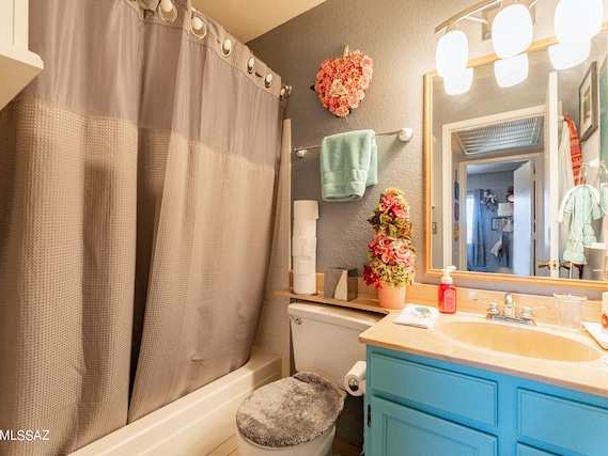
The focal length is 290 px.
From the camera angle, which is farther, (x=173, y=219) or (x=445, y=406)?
(x=173, y=219)

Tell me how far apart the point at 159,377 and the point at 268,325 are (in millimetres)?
709

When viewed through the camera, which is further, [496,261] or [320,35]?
[320,35]

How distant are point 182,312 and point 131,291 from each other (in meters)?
0.23

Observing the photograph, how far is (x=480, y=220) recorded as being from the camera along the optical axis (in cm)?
120

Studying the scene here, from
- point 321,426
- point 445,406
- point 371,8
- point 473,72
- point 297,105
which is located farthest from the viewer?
point 297,105

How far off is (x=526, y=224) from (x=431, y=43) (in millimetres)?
876

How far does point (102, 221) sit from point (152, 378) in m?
0.64

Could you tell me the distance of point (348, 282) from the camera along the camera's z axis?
1.34 m

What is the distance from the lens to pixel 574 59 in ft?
3.31

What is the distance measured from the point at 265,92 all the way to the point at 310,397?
153 centimetres

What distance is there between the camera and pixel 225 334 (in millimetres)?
1417

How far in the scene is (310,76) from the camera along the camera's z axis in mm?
1644

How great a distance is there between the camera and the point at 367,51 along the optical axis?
145 cm

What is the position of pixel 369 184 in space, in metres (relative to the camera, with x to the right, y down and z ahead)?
(0.31, -0.21, 1.39)

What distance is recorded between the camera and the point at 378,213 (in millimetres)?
1256

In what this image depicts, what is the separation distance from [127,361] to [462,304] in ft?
4.28

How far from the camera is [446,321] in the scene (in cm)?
105

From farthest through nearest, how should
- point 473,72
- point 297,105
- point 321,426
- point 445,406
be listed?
1. point 297,105
2. point 473,72
3. point 321,426
4. point 445,406

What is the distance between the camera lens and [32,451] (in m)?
0.83

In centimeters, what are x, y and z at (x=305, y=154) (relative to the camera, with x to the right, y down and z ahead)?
(0, -42, 163)

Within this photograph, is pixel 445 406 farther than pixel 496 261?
No

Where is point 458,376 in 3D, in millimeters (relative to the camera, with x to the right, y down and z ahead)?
(412, 396, 774)
